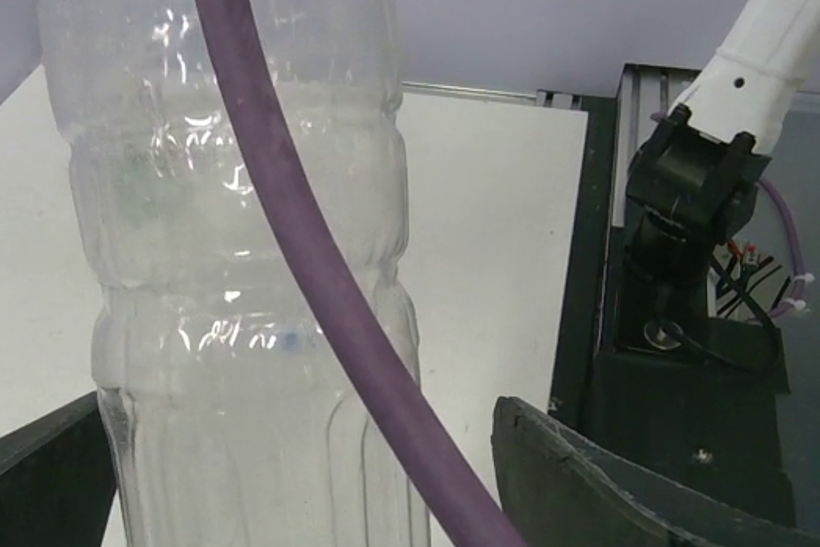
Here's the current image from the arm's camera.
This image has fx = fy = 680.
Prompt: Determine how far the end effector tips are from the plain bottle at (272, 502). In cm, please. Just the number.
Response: 3.6

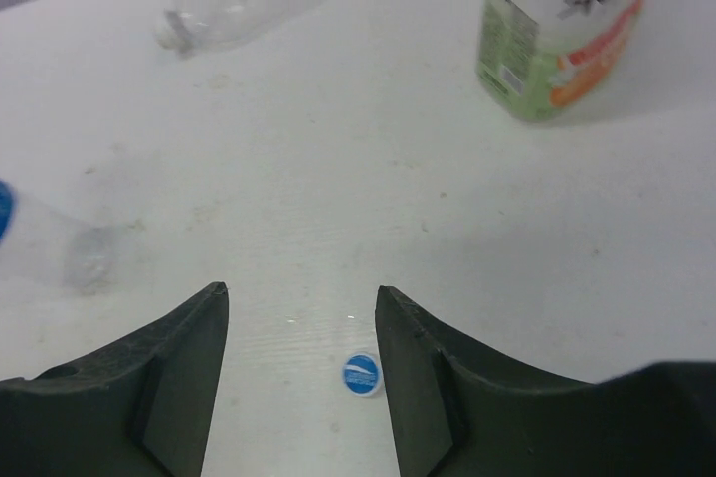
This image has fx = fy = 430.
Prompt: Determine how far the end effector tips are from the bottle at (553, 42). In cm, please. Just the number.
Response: 21.4

